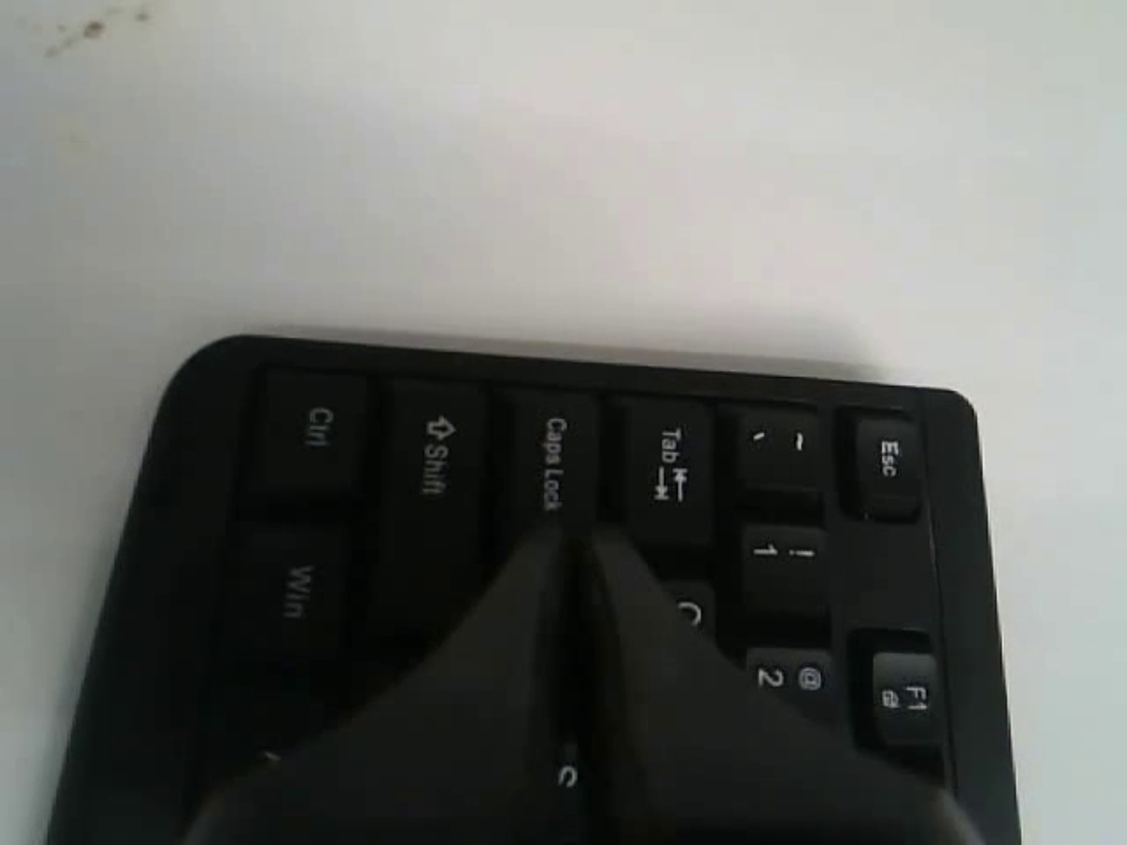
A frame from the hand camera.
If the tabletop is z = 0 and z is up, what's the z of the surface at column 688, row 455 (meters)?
0.019 metres.
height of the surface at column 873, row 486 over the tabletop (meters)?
0.020 metres.
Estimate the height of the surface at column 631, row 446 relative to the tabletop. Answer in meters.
0.019 metres.
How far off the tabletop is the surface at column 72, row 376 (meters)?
0.000 metres.
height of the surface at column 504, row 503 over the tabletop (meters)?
0.019 metres.
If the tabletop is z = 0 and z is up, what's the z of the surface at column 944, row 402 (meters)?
0.017 metres.
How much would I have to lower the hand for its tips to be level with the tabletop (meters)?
0.031 metres.
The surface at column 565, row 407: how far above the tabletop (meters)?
0.019 metres.
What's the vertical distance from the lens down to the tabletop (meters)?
0.154 metres.
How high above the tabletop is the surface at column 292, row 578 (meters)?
0.018 metres.
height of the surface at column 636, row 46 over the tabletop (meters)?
0.000 metres.
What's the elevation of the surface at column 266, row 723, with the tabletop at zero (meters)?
0.017 metres.
